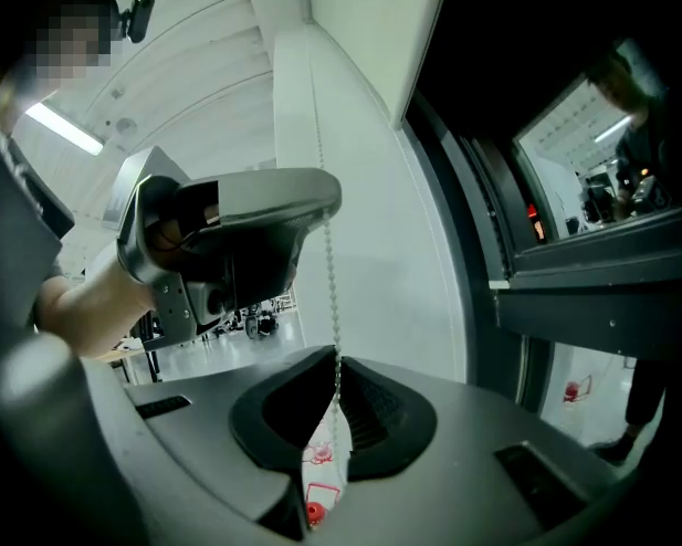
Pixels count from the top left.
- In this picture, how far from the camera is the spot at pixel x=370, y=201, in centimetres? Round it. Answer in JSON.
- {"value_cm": 24}
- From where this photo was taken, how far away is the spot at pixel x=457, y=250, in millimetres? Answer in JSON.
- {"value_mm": 214}
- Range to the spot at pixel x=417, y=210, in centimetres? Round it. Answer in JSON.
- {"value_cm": 23}
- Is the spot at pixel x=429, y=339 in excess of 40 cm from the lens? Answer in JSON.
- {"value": false}
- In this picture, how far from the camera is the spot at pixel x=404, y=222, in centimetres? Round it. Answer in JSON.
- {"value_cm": 23}
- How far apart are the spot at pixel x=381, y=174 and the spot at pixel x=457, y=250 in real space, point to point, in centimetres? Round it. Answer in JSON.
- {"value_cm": 17}
